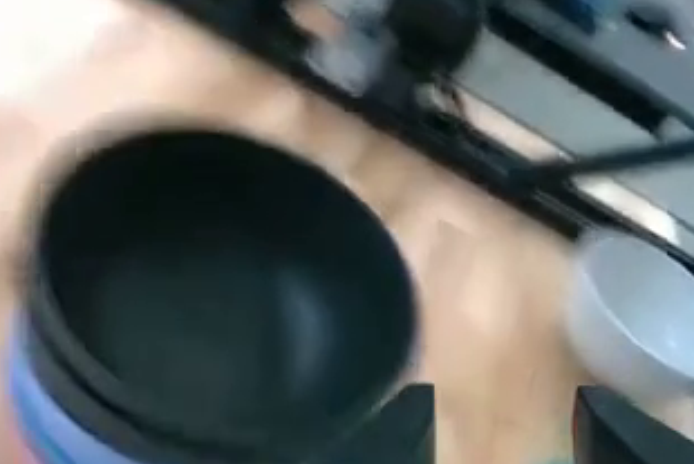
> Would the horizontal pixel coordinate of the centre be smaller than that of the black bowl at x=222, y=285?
no
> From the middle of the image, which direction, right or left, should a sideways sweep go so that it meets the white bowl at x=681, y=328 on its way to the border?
right
